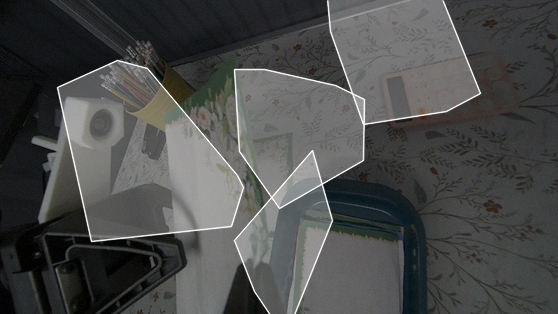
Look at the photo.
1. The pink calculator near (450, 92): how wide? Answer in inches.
The pink calculator near (450, 92): about 3.5 in.
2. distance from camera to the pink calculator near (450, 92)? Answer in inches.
The depth is 12.7 in.
